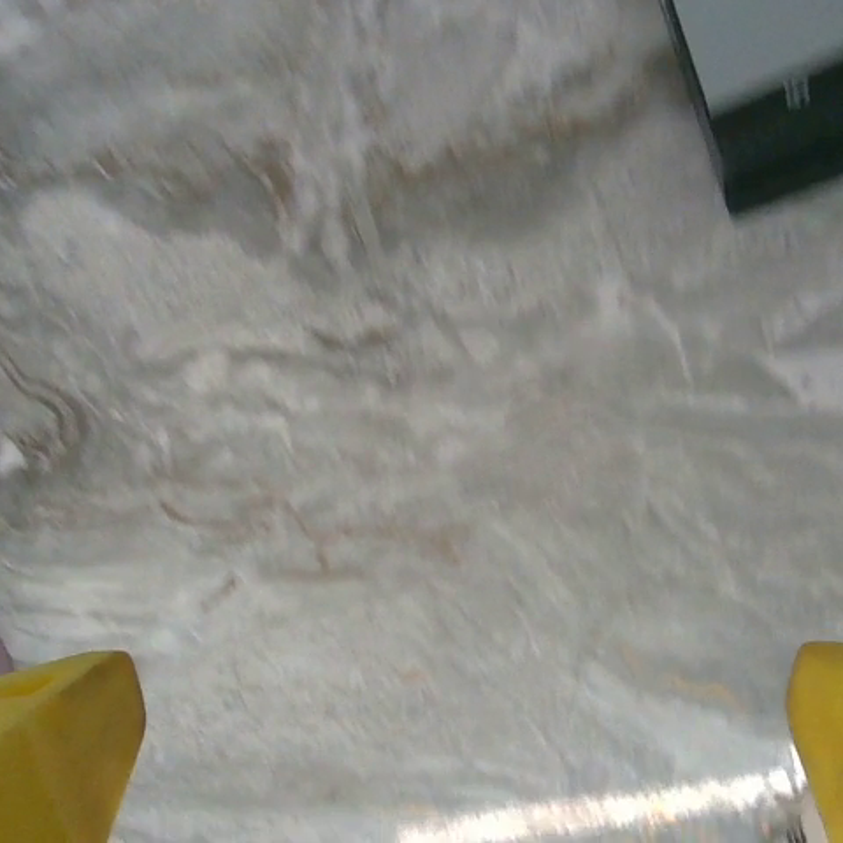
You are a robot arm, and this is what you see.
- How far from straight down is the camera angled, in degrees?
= 27
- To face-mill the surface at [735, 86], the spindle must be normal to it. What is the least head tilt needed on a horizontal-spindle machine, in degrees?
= 89
